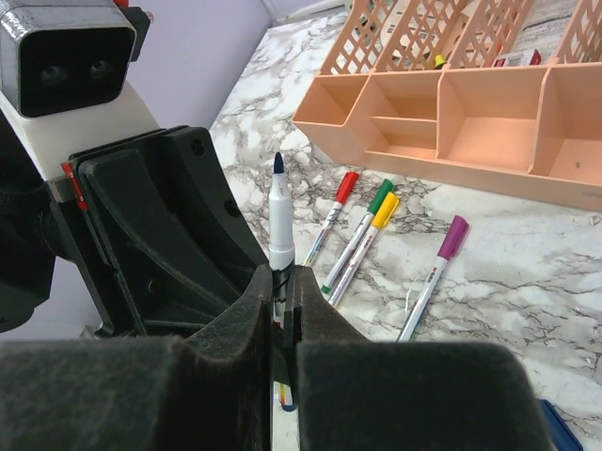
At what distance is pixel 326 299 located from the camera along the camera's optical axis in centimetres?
39.6

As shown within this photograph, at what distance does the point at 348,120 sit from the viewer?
0.364 meters

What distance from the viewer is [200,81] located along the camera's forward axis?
73.4 cm

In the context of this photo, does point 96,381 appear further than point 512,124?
No

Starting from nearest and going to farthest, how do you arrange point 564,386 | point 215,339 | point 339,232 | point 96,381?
point 96,381 → point 215,339 → point 564,386 → point 339,232

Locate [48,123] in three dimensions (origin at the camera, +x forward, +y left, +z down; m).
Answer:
(0.145, 0.101, -0.041)

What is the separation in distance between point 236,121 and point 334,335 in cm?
65.5

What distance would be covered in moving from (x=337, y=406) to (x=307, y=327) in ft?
0.177

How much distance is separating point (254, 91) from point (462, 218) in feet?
1.620

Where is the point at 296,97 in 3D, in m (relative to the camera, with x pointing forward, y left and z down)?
(0.595, 0.010, -0.209)

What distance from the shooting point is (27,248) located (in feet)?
0.734

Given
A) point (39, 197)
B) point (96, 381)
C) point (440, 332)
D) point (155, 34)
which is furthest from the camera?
point (155, 34)

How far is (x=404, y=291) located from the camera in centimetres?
34.7

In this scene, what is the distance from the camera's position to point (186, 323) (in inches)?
6.56

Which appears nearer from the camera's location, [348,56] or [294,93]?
[348,56]

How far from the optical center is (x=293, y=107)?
1.929 feet

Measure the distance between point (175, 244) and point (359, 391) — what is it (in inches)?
5.30

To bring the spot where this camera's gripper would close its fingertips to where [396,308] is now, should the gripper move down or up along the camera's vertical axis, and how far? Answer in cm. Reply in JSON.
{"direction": "down", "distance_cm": 5.8}

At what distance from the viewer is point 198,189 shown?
16.8cm

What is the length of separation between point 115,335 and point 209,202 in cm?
8.0

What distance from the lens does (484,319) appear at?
11.65 inches

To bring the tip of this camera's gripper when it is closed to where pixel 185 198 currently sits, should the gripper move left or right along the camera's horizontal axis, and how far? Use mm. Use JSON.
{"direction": "left", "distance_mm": 48}

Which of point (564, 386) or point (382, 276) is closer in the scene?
point (564, 386)

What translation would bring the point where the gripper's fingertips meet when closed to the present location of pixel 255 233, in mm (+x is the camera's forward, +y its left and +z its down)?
(369, 59, -10)

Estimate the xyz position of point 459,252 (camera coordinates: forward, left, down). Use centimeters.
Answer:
(33.1, -14.1, 2.2)

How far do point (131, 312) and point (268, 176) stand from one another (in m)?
0.401

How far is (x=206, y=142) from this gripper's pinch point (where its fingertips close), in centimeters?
7.5
